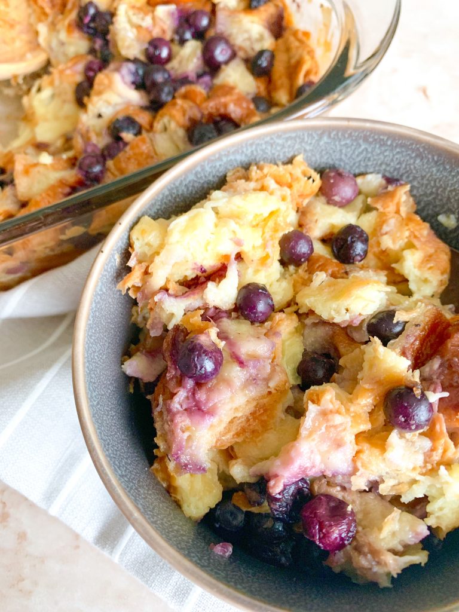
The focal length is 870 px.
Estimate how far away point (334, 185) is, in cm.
27.0
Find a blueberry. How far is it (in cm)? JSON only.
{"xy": [329, 523], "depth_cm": 22.4}
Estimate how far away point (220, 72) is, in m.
0.338
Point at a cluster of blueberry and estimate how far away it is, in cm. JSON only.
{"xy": [286, 525], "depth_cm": 23.5}
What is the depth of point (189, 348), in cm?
22.7
